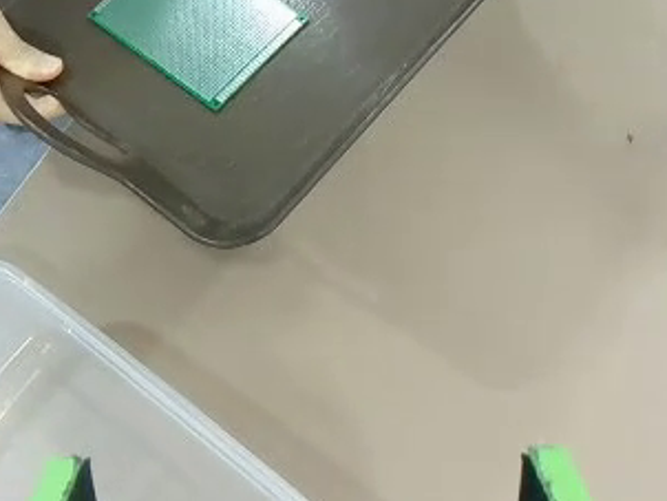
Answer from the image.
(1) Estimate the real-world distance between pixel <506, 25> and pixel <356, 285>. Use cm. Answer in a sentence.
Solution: distance from pixel <506, 25> to pixel <356, 285> is roughly 26.2 centimetres
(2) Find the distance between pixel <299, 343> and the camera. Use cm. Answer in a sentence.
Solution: The range from the camera to pixel <299, 343> is 57.0 centimetres.
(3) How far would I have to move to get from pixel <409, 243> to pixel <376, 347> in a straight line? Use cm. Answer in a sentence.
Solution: The real-world distance between pixel <409, 243> and pixel <376, 347> is approximately 8.2 centimetres.
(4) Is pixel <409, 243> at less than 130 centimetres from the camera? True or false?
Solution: true
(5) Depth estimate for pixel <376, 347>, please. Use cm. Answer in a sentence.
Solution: Measured from the camera, pixel <376, 347> is 56.6 centimetres away.
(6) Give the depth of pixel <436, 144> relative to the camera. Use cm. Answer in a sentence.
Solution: Looking through the camera, pixel <436, 144> is about 61.6 centimetres away.
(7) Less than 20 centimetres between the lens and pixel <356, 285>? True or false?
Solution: false
